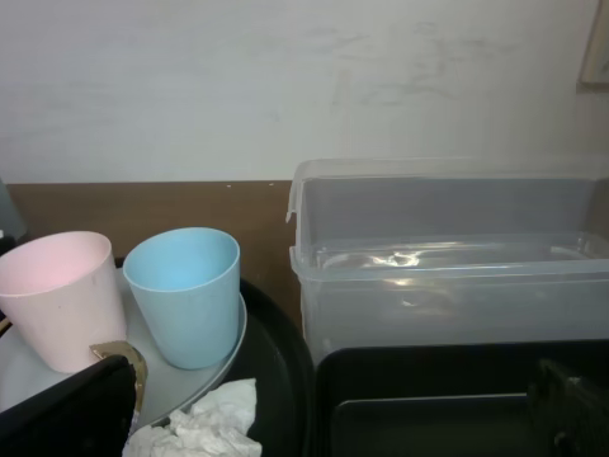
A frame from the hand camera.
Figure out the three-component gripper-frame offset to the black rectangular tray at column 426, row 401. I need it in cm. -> Right by 6.8 cm, then down by 15.7 cm, then forward by 13.8 cm
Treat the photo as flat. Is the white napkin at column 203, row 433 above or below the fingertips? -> Below
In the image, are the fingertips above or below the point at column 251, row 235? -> Below
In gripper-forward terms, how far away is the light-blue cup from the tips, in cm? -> 20.5 cm
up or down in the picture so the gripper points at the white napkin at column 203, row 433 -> Down
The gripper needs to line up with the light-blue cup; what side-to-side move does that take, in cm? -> Left by 11.5 cm
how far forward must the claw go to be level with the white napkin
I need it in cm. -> 8.9 cm
